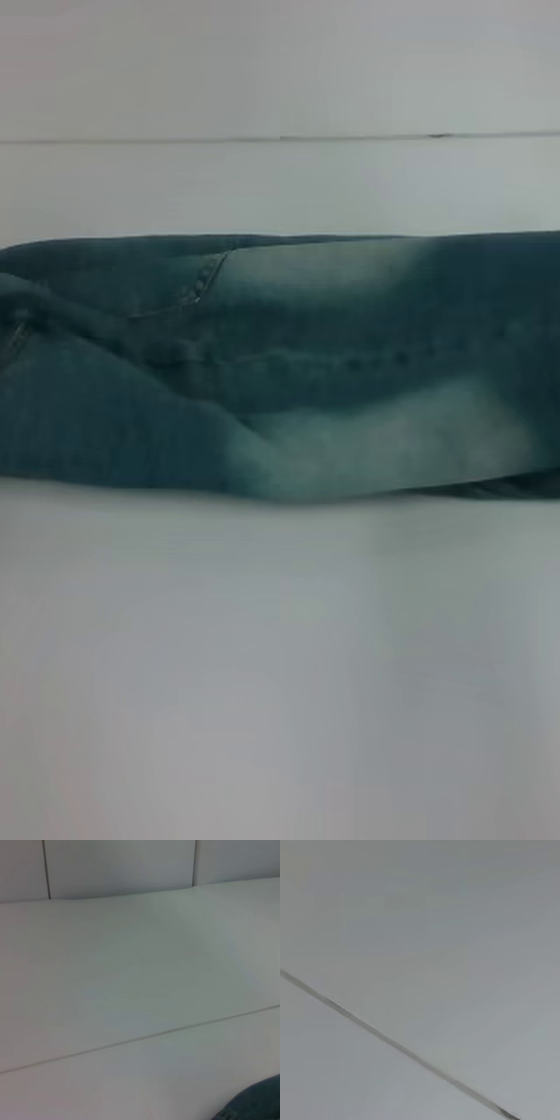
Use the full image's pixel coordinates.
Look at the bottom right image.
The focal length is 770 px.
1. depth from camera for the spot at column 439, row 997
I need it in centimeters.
42.7 centimeters from the camera.
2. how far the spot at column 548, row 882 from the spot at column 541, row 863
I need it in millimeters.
Close to 32 millimeters.
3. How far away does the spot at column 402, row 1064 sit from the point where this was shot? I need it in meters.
0.372 meters, roughly.
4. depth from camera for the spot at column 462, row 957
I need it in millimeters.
Around 470 millimeters.
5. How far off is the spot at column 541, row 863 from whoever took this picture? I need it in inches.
24.2 inches, roughly.
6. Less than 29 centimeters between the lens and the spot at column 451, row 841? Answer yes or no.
No
